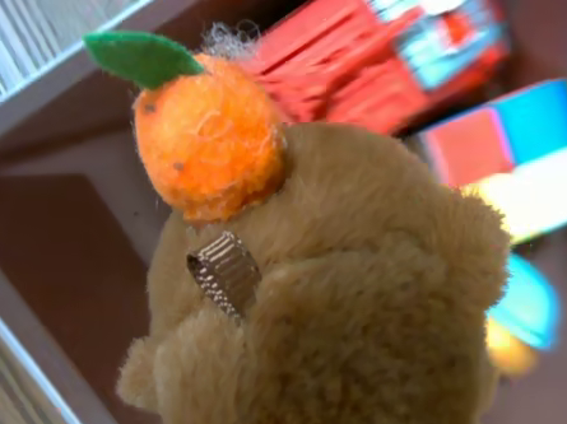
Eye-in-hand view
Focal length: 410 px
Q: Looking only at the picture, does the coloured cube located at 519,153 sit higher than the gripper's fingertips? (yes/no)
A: Yes.
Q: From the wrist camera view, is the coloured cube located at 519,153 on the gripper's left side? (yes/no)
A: No.
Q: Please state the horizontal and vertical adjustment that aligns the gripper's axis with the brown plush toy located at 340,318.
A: 0.3 cm right / 3.2 cm up.
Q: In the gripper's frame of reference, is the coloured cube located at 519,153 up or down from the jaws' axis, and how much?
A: 3.5 cm up.
